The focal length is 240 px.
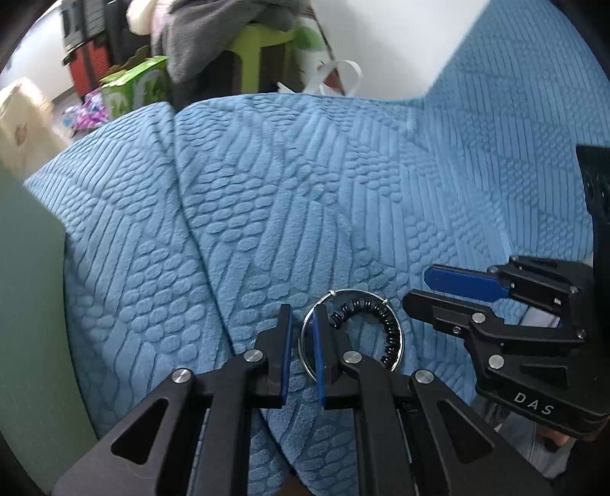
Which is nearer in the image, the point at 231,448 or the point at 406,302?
the point at 231,448

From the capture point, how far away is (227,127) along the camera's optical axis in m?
0.18

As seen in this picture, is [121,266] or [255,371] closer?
[255,371]

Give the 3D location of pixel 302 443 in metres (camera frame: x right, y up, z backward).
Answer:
(0.001, -0.106, -0.098)

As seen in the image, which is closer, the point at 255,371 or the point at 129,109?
the point at 255,371

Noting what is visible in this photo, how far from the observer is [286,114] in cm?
20.5

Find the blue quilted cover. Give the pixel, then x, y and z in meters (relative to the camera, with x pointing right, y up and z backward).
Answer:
(305, 190), at (0.002, 0.044, -0.167)

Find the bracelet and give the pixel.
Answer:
[387, 327]

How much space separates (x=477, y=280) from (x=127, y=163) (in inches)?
10.76

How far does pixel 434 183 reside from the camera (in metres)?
0.21

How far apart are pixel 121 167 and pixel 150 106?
3.86 inches

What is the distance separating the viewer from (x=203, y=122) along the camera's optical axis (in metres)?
0.18

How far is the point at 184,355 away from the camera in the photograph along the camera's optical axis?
0.352ft

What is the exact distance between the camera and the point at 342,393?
6.6cm

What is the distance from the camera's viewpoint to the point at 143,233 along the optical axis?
130mm

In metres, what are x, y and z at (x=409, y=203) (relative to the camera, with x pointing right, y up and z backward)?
(0.095, 0.043, -0.189)

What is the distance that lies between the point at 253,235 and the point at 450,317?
0.402ft

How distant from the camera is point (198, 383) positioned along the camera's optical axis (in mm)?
66
